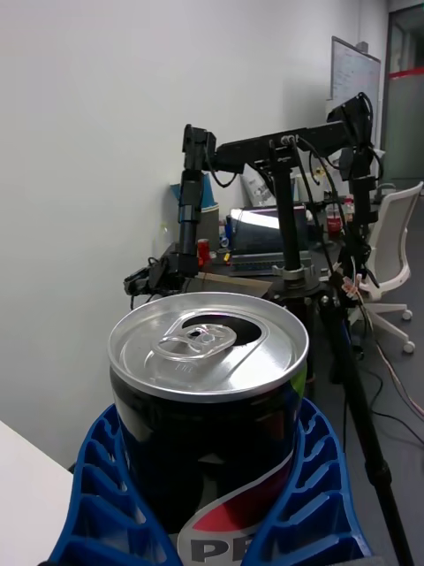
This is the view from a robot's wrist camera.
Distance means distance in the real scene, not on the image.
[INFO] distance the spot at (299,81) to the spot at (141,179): 2.0m.
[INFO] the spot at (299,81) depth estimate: 2.8m.
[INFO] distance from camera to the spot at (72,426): 1.4m.
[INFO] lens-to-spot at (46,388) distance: 1.3m.
